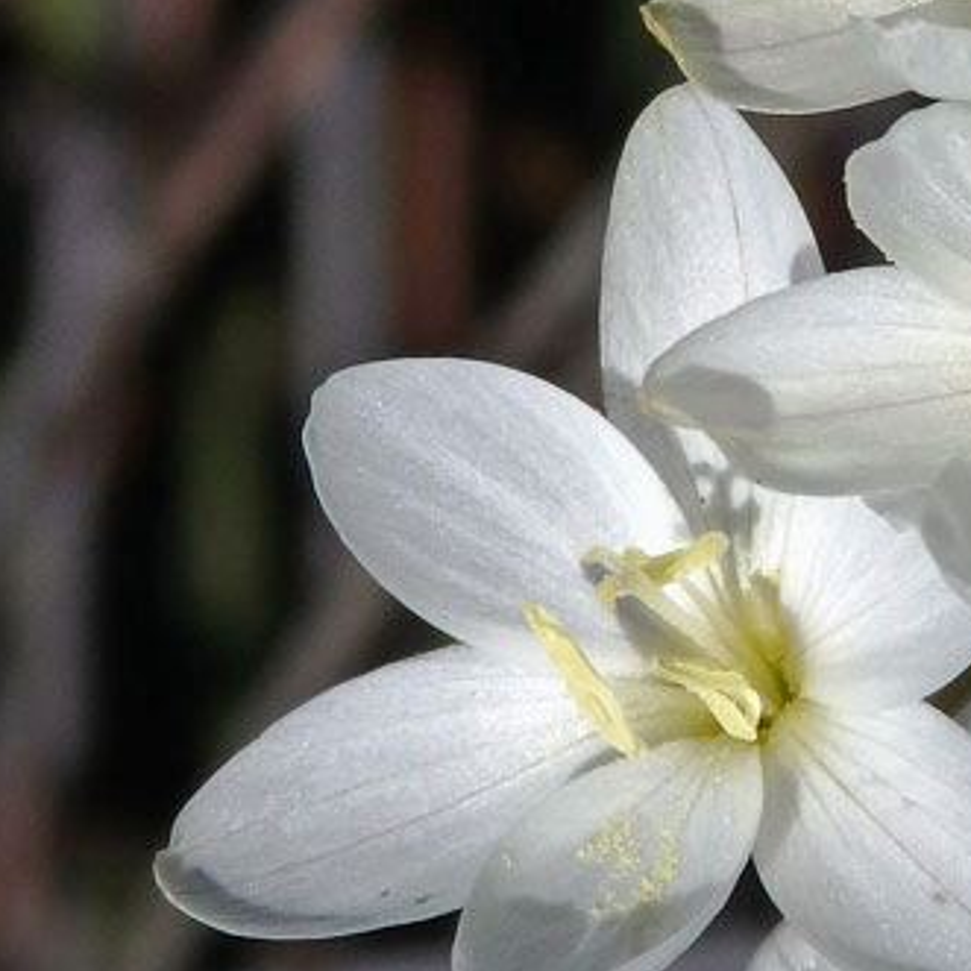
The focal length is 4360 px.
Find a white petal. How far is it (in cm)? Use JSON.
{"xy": [687, 262], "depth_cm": 13.5}
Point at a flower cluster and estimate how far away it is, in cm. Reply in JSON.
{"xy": [963, 573], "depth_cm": 12.3}
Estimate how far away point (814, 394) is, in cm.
12.9
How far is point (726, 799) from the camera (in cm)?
13.2
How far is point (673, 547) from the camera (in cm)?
13.9
